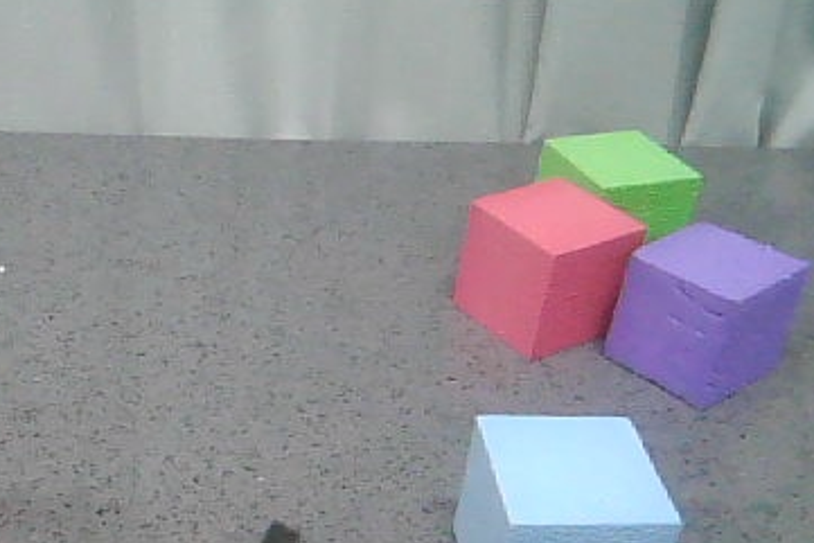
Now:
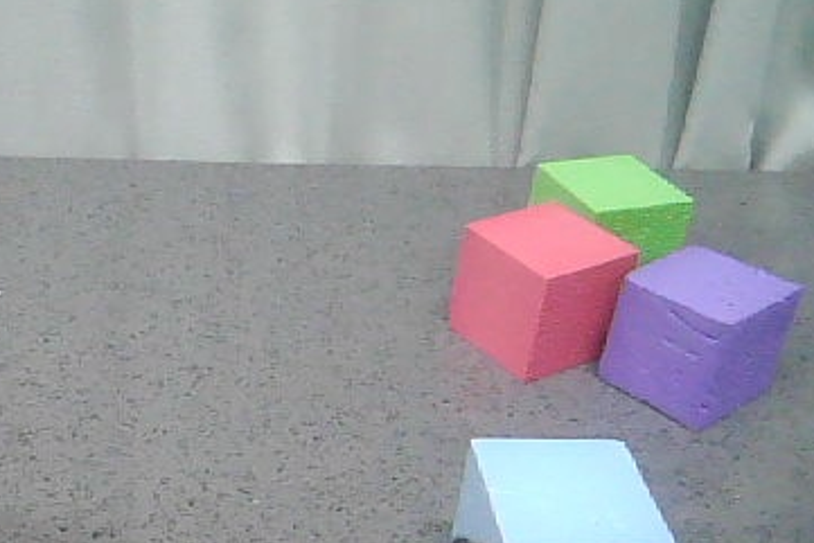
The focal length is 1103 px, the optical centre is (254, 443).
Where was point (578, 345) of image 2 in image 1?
[584, 323]
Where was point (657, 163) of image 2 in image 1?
[665, 139]
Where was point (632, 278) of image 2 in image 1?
[639, 255]
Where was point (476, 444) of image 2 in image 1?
[482, 422]
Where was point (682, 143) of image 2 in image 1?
[690, 119]
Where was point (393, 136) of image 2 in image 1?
[399, 112]
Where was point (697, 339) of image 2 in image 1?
[704, 316]
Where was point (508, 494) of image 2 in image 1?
[513, 471]
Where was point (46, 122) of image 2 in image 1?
[50, 98]
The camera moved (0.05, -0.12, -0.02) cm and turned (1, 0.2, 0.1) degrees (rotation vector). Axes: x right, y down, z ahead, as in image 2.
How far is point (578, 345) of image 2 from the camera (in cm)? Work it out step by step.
In image 1: (584, 323)
Lens distortion: small
With the camera's turn undone = (584, 323) rotated by (-1, -0.2, -0.1) degrees = (579, 342)
Disparity in y = 342 - 345 = -3 px, too small to triangulate
Depth by eye: about 55.7 cm
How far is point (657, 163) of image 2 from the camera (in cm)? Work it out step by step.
In image 1: (665, 139)
Lens distortion: small
With the camera's turn undone = (665, 139) rotated by (-1, -0.2, -0.1) degrees = (658, 159)
Disparity in y = 159 - 163 = -4 px, too small to triangulate
Depth by eye: about 76.6 cm
